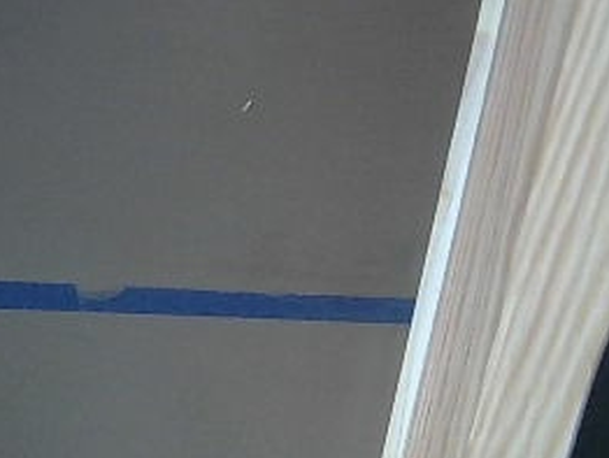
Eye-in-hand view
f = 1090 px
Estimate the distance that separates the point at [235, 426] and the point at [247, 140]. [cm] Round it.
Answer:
11
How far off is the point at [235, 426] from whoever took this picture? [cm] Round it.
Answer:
40
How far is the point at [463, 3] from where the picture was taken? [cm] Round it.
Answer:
38
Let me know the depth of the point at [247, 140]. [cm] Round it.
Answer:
37
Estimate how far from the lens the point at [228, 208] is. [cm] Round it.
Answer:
37
